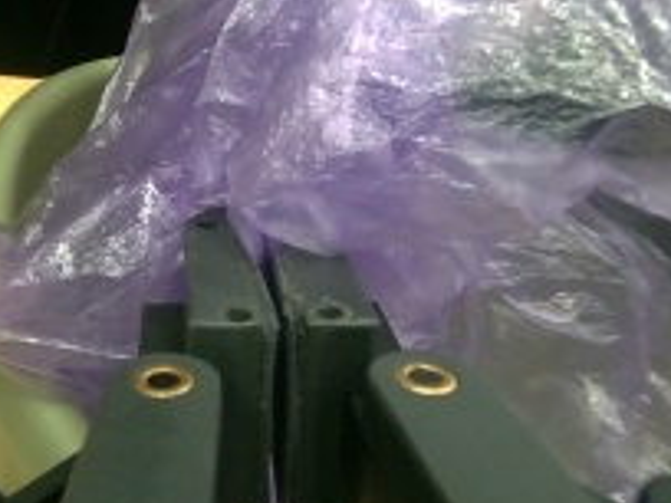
Estimate the camera's range to the spot at (235,119).
1. 0.059 m
2. 0.109 m
2. 0.109 m
Can you tell if the spot at (504,14) is closer to the camera than the spot at (166,383)?
1. Yes
2. No
2. No
Is the camera more than 0.2 m away from the spot at (389,281)?
1. Yes
2. No
2. No
How far is the spot at (504,14) located from the bag @ (481,60), in metres?
0.010 m
distance camera the bag @ (481,60)
1. 0.054 m
2. 0.223 m
3. 0.109 m
4. 0.455 m
3. 0.109 m
